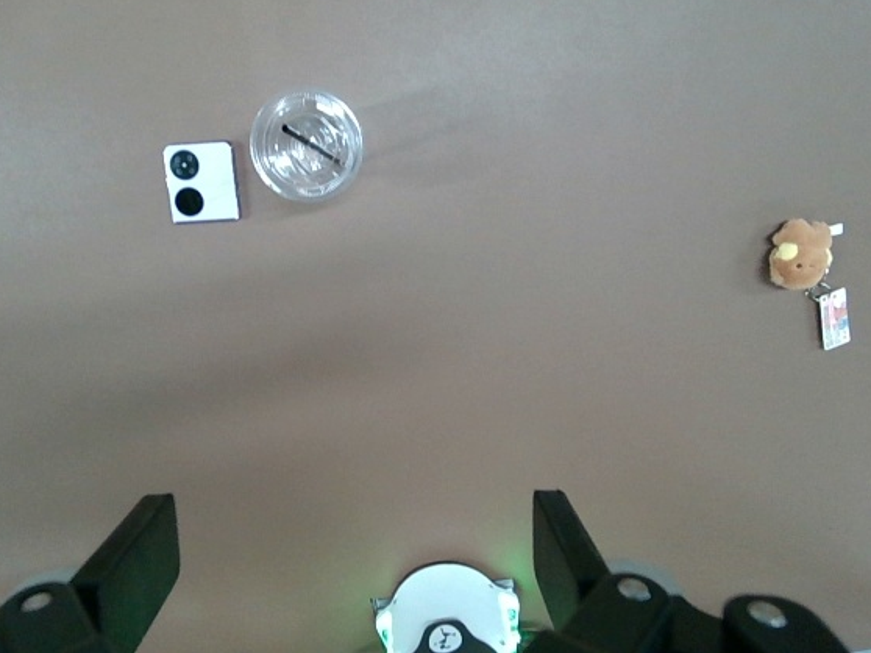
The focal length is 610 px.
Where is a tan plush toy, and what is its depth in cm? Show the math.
Pixel: (803, 256)
Opposite edges: (800, 219), (800, 289)
Size in pixels = 289 − 219 = 70 px
Real size ≈ 7.8 cm
Distance from the camera = focal length × real size / size in pixels = 610 × 7.8 / 70 = 68.0 cm
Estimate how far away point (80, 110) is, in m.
0.656
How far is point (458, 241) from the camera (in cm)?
68.6
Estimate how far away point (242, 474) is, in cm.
74.8
